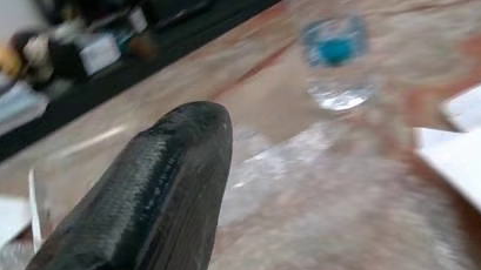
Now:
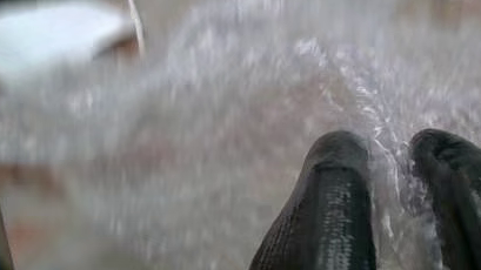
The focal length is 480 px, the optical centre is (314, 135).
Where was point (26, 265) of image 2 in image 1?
out of view
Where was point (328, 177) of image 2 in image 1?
on the gripper
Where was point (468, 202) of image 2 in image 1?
on the gripper
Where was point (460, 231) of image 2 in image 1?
on the gripper
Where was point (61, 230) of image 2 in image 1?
out of view
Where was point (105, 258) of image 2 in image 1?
out of view
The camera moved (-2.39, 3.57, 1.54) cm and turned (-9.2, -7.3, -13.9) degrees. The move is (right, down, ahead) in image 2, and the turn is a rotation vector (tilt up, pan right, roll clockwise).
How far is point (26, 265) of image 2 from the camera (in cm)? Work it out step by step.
Same point in image 1: out of view, so can't triangulate
Depth: about 19.2 cm
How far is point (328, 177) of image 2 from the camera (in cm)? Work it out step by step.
Same point in image 1: it moves with the camera, so can't triangulate
Depth: about 7.2 cm
